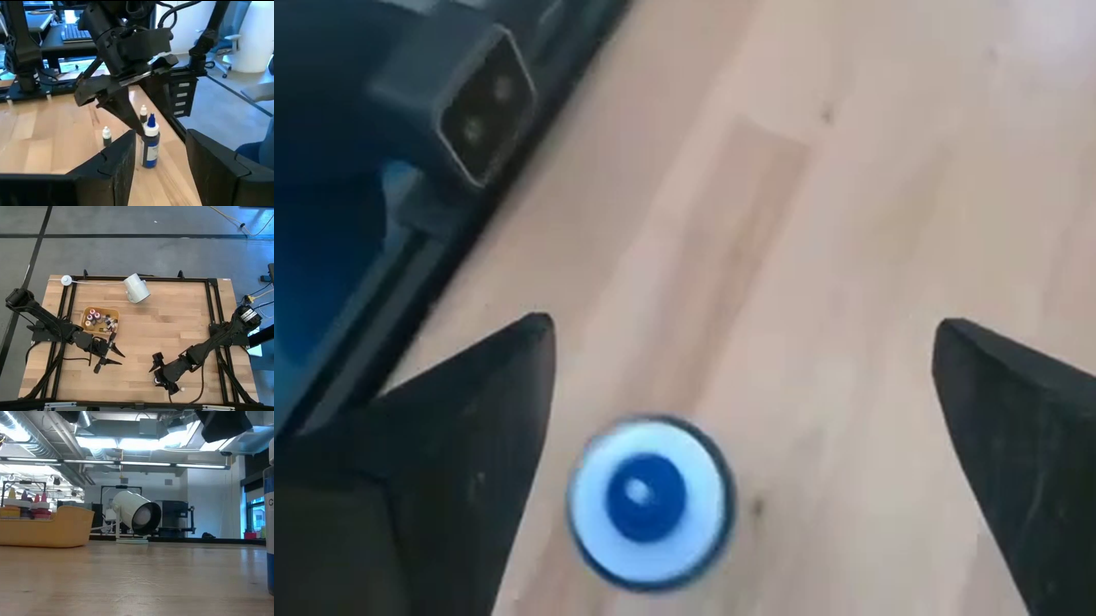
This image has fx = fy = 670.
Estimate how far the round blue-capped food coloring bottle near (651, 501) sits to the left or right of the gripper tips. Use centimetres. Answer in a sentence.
The lateral offset of the round blue-capped food coloring bottle near (651, 501) from the gripper fingertips is 1.5 centimeters to the left.
